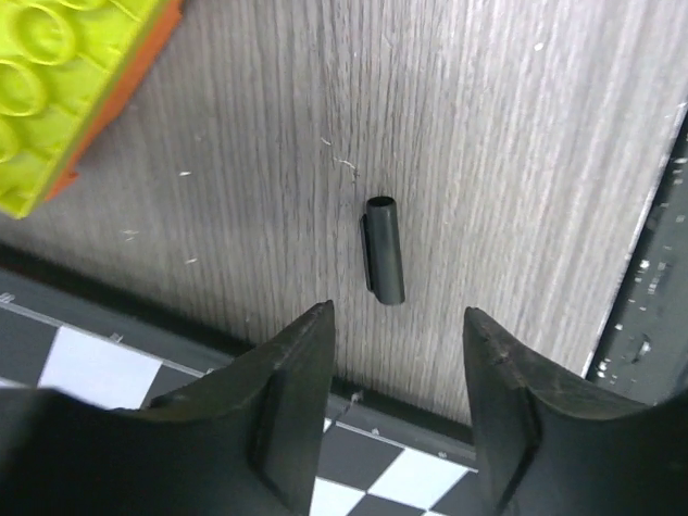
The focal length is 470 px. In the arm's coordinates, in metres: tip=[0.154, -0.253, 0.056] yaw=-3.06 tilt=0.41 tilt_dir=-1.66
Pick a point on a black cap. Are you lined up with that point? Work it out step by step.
Black cap: at (384, 253)
Where the gripper would land: (392, 271)
Gap right in the picture ≈ -0.003 m
Gap up in the picture ≈ 0.007 m
Picture right, in the arm's axes = (cos(yaw), sin(yaw)) = (cos(-3.06), sin(-3.06)) = (-0.997, -0.082)
Picture up, in the arm's axes = (-sin(yaw), cos(yaw)) = (0.082, -0.997)
Move = gap right * picture right + gap up * picture up = -0.003 * (-0.997, -0.082) + 0.007 * (0.082, -0.997) = (0.004, -0.007) m
Goal = tip + move = (0.154, -0.253) + (0.004, -0.007) = (0.158, -0.260) m
Length of the move = sqrt(0.004^2 + (-0.007)^2) = 0.008 m
Lined up (within 0.02 m)? 0.008 < 0.02, so yes
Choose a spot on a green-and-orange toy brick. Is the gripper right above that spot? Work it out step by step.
Green-and-orange toy brick: at (32, 82)
Where the gripper would land: (392, 271)
Gap right in the picture ≈ -0.088 m
Gap up in the picture ≈ 0.070 m
Picture right, in the arm's axes = (cos(yaw), sin(yaw)) = (cos(-3.06), sin(-3.06)) = (-0.997, -0.082)
Picture up, in the arm's axes = (-sin(yaw), cos(yaw)) = (0.082, -0.997)
Move = gap right * picture right + gap up * picture up = -0.088 * (-0.997, -0.082) + 0.070 * (0.082, -0.997) = (0.093, -0.063) m
Goal = tip + move = (0.154, -0.253) + (0.093, -0.063) = (0.247, -0.316) m
Length of the move = sqrt(0.093^2 + (-0.063)^2) = 0.112 m
Lined up (within 0.02 m)? 0.112 >= 0.02, so no
